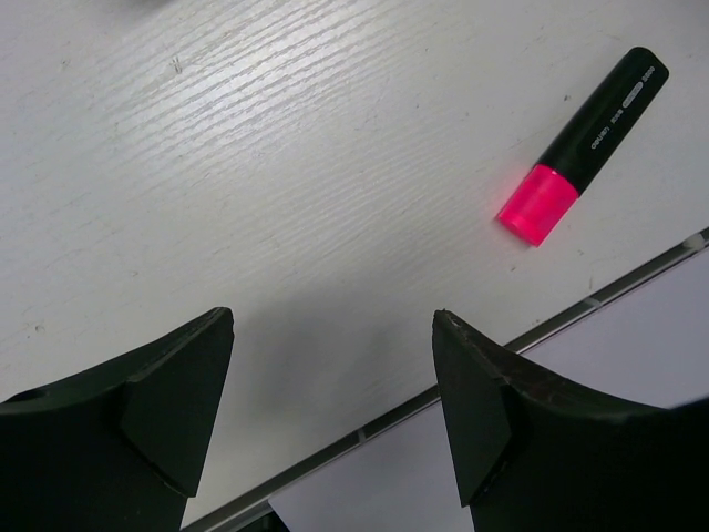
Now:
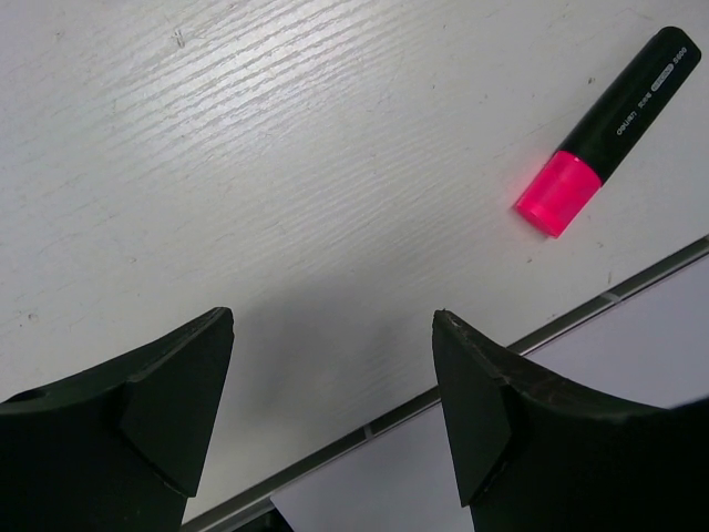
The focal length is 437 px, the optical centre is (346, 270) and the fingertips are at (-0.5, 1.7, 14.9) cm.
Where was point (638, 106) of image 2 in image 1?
[611, 122]
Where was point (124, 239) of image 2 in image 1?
[126, 254]
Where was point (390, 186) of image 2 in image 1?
[378, 200]
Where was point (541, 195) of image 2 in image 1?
[521, 207]
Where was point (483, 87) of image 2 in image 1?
[465, 105]
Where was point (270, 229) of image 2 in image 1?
[265, 243]
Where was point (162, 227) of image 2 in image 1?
[162, 242]
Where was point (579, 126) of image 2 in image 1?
[556, 141]
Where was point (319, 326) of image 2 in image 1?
[315, 333]
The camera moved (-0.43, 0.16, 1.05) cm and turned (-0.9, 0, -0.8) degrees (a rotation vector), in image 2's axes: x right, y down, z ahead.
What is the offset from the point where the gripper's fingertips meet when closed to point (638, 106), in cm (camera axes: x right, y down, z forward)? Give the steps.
Same point in image 1: (611, 122)
Lens distortion: small
With the camera's turn undone = (611, 122) rotated by (0.9, 0, 0.8) degrees = (615, 118)
Disparity in x = 615 − 638 = -23 px
Pixels from centre = 615 − 346 = 269 px
Depth = (focal length × move right − pixels from centre × move ahead) ÷ disparity = (437 × (-0.43) − 269 × 1.05) ÷ (-23) = (-187.91 − 282.45) ÷ (-23) = -470.36 ÷ (-23) = 20.5 cm
Right of the camera ≈ 14.0 cm
Down from the camera ≈ -7.7 cm
Offset = (right, down, depth) − fingertips = (14.0, -7.7, 20.5) − (-0.5, 1.7, 14.9) = (14.5, -9.4, 5.6) cm
If I closed now, would that point be between the fingertips? no
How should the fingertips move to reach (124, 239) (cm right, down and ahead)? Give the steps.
Same point in image 1: (126, 254)
Lens distortion: small
With the camera's turn undone = (126, 254) rotated by (0.9, 0, 0.8) degrees = (126, 244)
Disparity in y = 244 − 239 = 5 px, too small to triangulate
Estimated depth ≈ 19.8 cm
Right of the camera = (x − centre x) × depth ÷ focal length = (124 − 346) × 19.8 ÷ 437 = -10.1 cm
Down from the camera = (y − centre y) × depth ÷ focal length = (239 − 270) × 19.8 ÷ 437 = -1.4 cm
Offset = (right, down, depth) − fingertips = (-10.1, -1.4, 19.8) − (-0.5, 1.7, 14.9) = (-9.6, -3.1, 4.9) cm
If I closed now, would that point be between the fingertips? no
